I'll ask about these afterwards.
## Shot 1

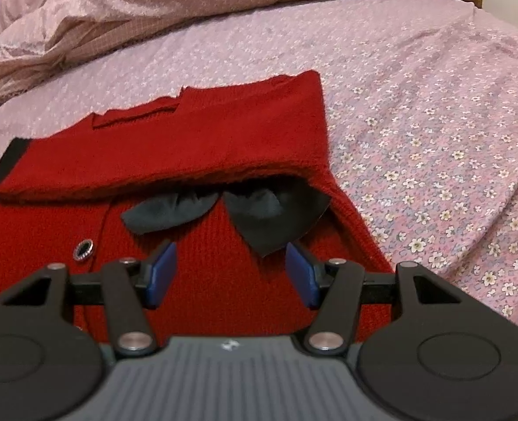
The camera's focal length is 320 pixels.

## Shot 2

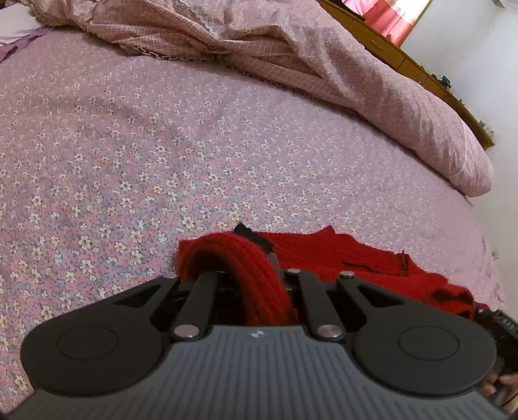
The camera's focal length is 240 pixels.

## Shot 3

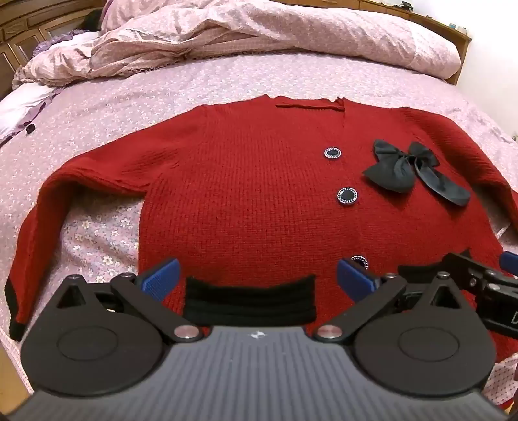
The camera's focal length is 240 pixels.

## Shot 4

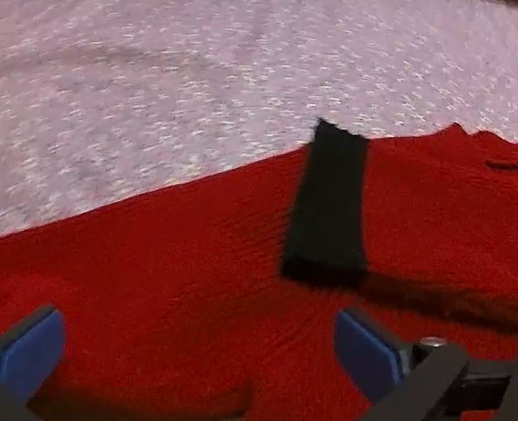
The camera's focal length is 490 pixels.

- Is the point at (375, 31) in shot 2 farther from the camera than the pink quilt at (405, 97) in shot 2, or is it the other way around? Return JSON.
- {"value": "point at (375, 31) in shot 2"}
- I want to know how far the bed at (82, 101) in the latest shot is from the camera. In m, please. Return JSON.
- {"value_m": 0.368}
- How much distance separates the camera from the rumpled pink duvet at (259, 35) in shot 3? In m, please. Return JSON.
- {"value_m": 0.585}
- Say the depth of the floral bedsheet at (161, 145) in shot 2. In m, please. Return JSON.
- {"value_m": 0.257}
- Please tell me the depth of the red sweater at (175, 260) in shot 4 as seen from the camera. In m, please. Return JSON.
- {"value_m": 0.240}
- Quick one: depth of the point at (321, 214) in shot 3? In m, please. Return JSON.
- {"value_m": 0.233}
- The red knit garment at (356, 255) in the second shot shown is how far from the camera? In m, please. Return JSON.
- {"value_m": 0.263}
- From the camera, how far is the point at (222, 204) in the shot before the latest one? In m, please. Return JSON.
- {"value_m": 0.238}
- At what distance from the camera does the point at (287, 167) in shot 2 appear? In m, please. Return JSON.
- {"value_m": 0.326}
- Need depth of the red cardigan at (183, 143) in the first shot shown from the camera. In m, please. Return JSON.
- {"value_m": 0.298}
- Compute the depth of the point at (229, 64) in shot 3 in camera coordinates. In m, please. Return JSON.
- {"value_m": 0.564}
